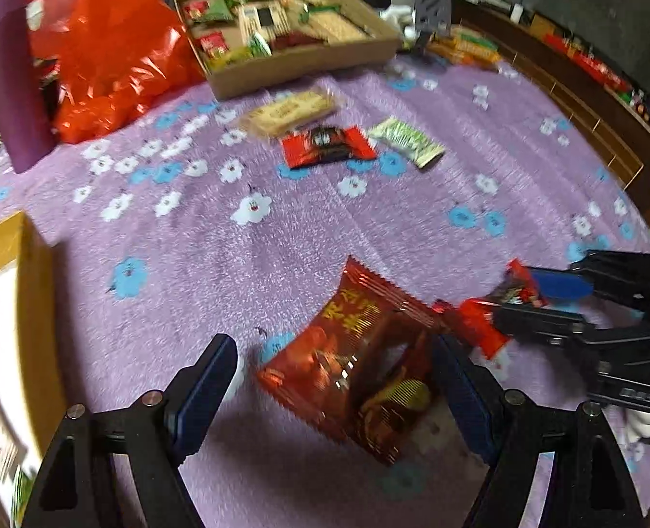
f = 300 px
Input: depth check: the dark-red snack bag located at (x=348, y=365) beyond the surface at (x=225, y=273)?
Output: no
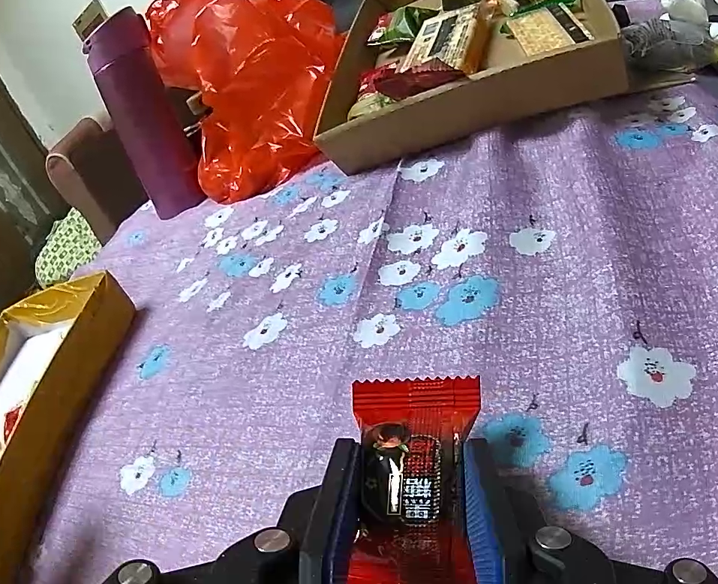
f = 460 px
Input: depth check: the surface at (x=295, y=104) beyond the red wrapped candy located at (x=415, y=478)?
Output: yes
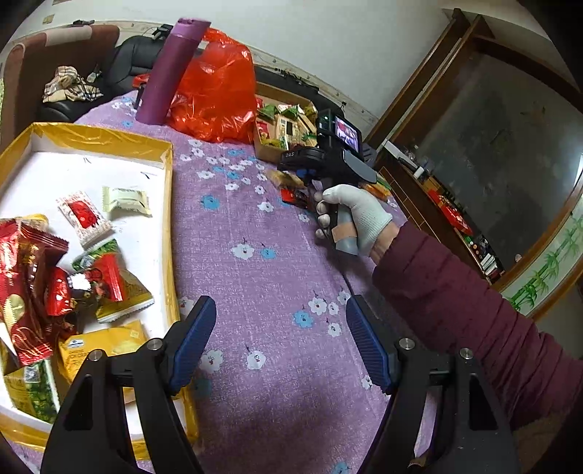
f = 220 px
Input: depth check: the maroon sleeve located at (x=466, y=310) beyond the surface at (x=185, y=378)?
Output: yes
